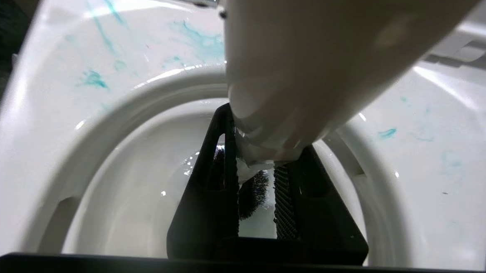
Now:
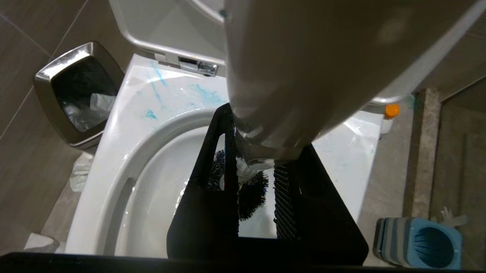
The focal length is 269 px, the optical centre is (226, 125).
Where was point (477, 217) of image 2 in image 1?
out of view
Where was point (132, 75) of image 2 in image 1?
[55, 3]
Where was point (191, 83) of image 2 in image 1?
[172, 19]
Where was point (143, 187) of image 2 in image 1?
[94, 209]
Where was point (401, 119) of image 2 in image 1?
hidden
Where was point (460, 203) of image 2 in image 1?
out of view
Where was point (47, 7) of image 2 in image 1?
out of view
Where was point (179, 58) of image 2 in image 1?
out of view
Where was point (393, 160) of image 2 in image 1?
hidden
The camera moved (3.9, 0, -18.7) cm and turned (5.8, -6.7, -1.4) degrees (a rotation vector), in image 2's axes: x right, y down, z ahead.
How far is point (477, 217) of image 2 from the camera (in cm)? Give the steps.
In image 1: out of view, so can't triangulate
Estimated depth ≈ 60.3 cm
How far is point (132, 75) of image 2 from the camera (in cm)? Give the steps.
In image 1: (55, 3)
Lens distortion: small
Corrected for the turn = (55, 3) rotated by (-5.8, 6.7, 1.4) degrees = (104, 37)
Parallax in y = 37 - 75 = -38 px
Pixels from centre = 37 - 125 = -88 px
Depth = (focal length * move down - pixels from centre * move ahead) / parallax = (269 * 0 - (-88) * (-18.7)) / (-38) = (0 - 1645.6) / (-38) = -1645.6 / (-38) = 43.3 cm
